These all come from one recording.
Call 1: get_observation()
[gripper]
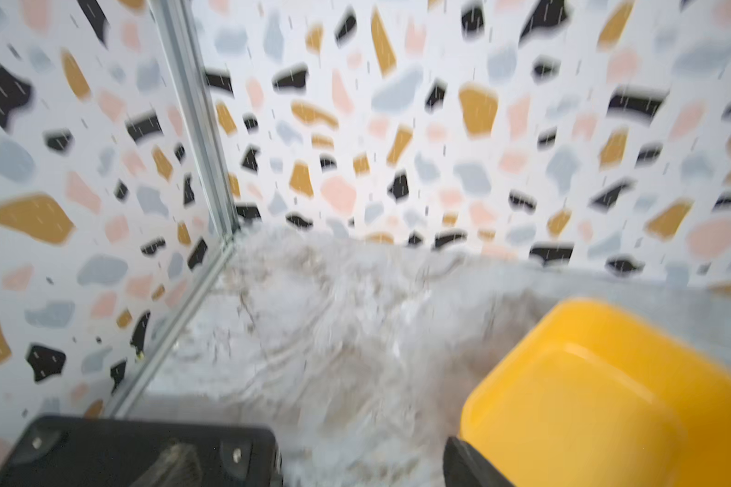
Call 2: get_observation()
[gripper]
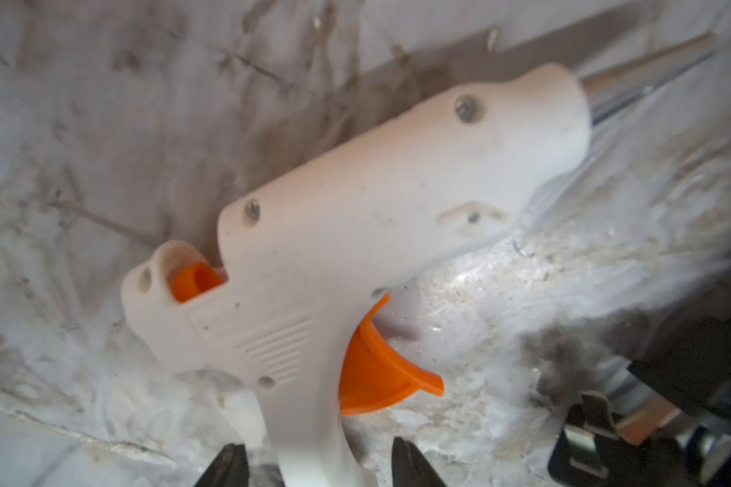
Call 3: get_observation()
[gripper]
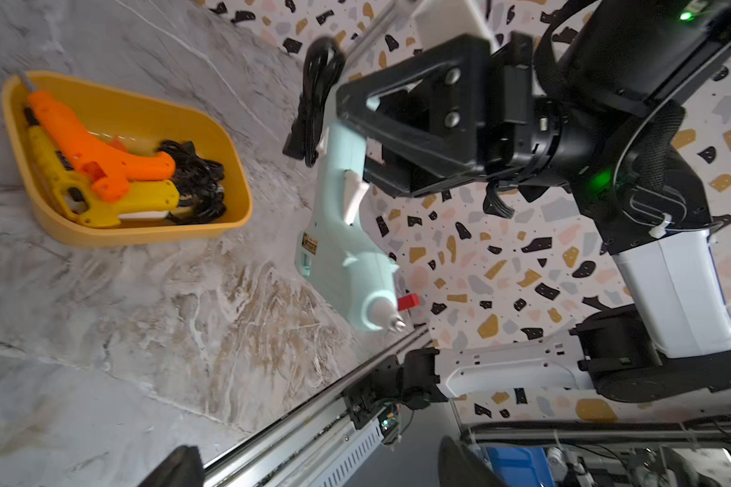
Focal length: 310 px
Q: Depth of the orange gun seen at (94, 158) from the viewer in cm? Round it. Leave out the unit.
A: 30
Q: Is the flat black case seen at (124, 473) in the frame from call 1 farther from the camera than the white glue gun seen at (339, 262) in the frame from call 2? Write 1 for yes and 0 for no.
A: 1
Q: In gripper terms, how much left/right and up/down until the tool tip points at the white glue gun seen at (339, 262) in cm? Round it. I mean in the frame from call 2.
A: 0 right, then 6 up
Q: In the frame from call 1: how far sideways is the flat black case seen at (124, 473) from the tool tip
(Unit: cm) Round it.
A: 14 left
